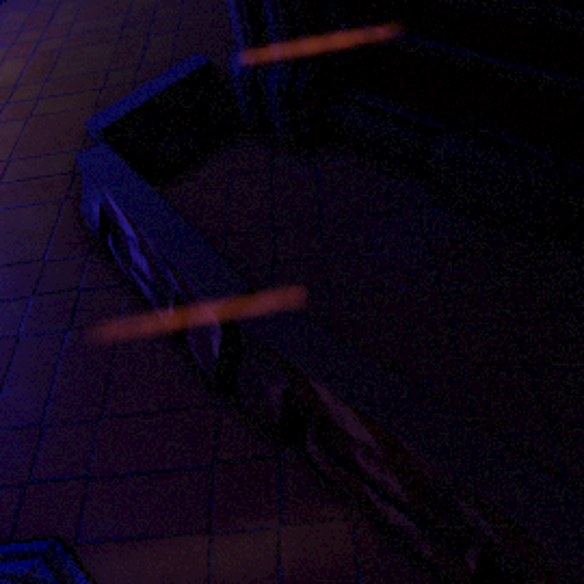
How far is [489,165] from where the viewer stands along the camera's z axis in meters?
5.68

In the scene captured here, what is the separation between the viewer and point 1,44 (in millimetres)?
9990

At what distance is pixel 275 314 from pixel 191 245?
97cm

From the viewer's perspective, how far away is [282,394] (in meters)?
4.63

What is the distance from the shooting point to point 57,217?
6.97 meters

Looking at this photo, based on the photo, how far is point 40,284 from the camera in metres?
6.37

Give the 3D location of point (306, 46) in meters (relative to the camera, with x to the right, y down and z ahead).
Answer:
(0.13, -2.37, 6.28)

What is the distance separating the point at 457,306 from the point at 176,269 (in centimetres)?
217

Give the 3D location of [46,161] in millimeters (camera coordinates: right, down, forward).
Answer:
(-2815, -1536, 7675)

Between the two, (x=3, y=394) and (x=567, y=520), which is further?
(x=3, y=394)

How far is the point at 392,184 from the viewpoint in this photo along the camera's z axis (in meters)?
6.51

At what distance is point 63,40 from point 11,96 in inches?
59.3

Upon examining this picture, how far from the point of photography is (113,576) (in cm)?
460

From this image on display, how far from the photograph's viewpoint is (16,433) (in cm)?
536

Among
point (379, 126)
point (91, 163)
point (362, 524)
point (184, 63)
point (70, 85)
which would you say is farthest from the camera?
point (70, 85)

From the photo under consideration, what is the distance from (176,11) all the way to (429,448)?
8167 mm

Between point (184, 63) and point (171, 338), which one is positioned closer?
point (171, 338)

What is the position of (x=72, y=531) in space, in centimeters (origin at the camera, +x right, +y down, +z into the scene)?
(-143, 148, 482)

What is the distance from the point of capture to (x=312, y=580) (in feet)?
14.5

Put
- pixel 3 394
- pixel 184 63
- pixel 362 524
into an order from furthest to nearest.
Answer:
1. pixel 184 63
2. pixel 3 394
3. pixel 362 524

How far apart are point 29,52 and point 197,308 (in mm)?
6669

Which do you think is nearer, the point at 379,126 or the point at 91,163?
the point at 91,163

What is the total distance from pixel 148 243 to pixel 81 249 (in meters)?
1.51
